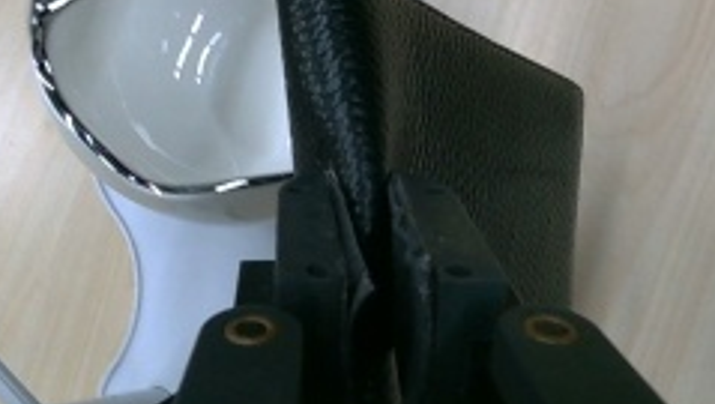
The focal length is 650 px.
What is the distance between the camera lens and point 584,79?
26.8 cm

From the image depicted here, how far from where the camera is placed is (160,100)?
0.769ft

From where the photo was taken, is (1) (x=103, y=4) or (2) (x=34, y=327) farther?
(2) (x=34, y=327)

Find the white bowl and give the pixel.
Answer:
[183,58]

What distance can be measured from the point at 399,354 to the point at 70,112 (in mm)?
144

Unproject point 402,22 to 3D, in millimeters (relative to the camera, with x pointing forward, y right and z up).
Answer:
(140, 9, 39)

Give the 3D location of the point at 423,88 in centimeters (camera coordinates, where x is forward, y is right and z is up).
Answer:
(14.5, 1.4, 2.5)

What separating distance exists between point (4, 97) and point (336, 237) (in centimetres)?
32.0

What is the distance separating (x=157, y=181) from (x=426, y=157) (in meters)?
0.096

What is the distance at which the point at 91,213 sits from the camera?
30.9 centimetres

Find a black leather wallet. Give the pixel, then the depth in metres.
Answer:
(453, 121), 0.158 metres

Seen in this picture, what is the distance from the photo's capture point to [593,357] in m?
0.067

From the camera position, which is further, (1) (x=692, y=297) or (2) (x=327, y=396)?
(1) (x=692, y=297)

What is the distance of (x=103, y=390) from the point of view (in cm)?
27.5

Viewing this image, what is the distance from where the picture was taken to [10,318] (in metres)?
0.310

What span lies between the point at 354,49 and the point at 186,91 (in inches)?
5.68

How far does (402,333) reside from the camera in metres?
0.089

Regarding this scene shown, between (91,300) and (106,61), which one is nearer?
(106,61)

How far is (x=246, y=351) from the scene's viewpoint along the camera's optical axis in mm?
67
